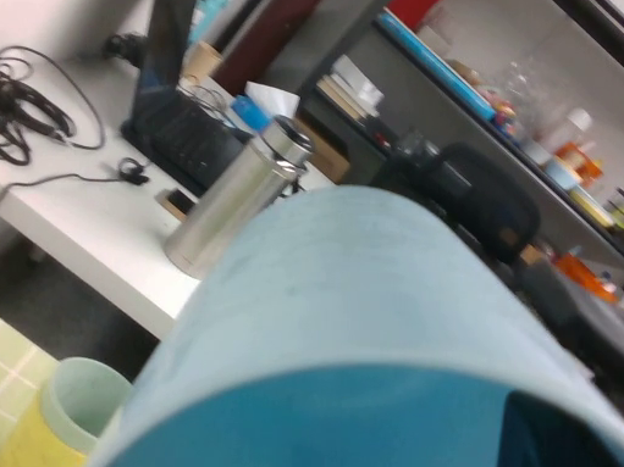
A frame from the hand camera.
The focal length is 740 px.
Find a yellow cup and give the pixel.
(43, 454)
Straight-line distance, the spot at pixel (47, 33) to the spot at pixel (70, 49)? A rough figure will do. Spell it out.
Fourteen centimetres
